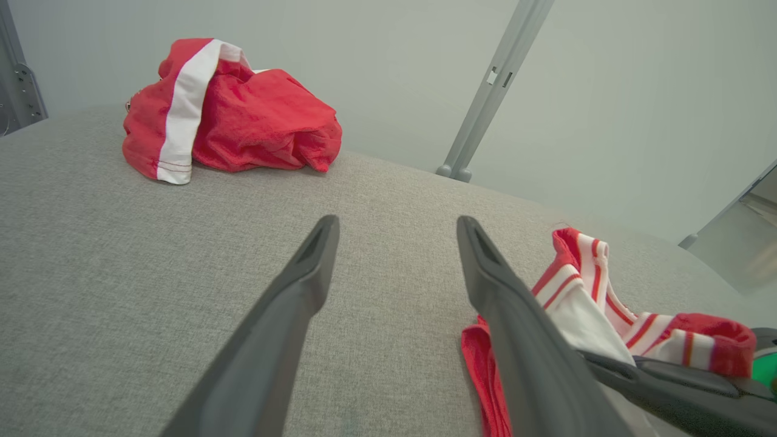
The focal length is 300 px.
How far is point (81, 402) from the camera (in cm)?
13.2
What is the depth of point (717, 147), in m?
0.779
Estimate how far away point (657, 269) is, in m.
0.414
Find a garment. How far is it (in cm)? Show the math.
Pixel: (233, 116)
Opposite edges: (223, 42), (234, 171)
Apparent span = √((234 - 223)² + (171 - 42)²) = 129 px
Actual span ≈ 12.3 cm
Depth = focal length × actual span / apparent span = 300 × 12.3 / 129 = 28.6 cm
